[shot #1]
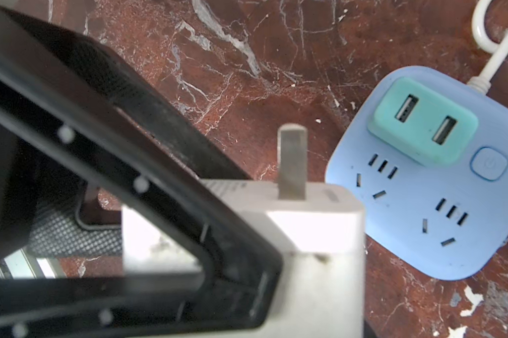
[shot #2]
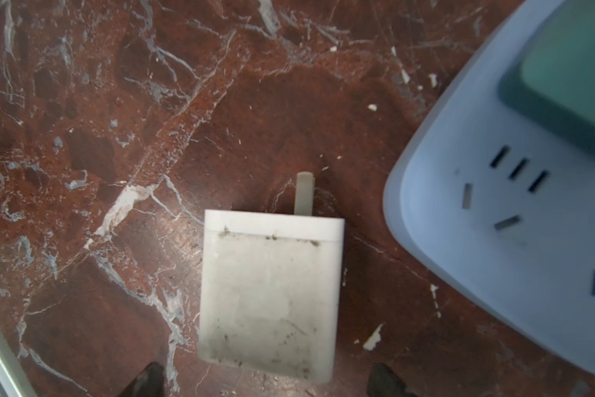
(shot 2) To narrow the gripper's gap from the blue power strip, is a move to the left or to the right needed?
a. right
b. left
a

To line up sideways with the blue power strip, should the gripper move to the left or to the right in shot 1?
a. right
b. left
a

